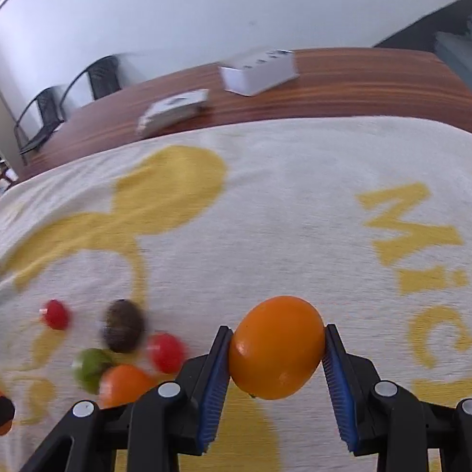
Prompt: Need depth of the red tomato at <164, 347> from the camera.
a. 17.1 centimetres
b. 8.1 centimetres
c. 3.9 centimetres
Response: a

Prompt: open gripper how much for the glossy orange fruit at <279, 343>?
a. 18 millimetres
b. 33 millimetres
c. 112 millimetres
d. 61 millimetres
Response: b

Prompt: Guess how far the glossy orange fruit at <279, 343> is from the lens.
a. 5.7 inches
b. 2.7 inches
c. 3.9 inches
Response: c

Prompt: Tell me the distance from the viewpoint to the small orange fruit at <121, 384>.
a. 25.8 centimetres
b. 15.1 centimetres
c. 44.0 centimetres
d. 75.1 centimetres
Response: b

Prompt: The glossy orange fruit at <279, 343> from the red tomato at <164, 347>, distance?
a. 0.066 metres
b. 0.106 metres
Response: b

